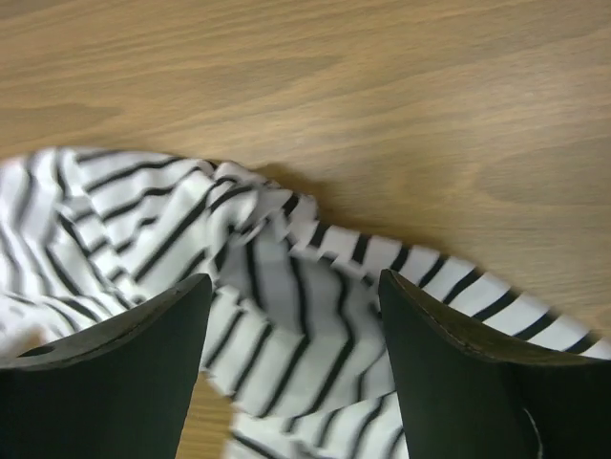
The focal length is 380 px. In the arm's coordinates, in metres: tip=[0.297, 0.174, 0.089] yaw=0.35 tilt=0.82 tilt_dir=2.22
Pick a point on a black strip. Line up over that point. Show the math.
Black strip: at (510, 295)
Spot straight below the gripper: (323, 262)
Gap right in the image ≈ 0.089 m
Gap up in the image ≈ -0.016 m
Image right, in the arm's axes = (cos(yaw), sin(yaw)) = (cos(0.35), sin(0.35)) = (0.939, 0.343)
Image up, in the arm's axes = (-sin(yaw), cos(yaw)) = (-0.343, 0.939)
Move = gap right · image right + gap up · image up = 0.089 · (0.939, 0.343) + (-0.016) · (-0.343, 0.939) = (0.089, 0.016) m
Goal = tip + move = (0.297, 0.174) + (0.089, 0.016) = (0.386, 0.190) m
Distance to move = √(0.089² + 0.016²) = 0.090 m
Lined up to begin with (within 0.02 m)? 0.090 ≥ 0.02, so no
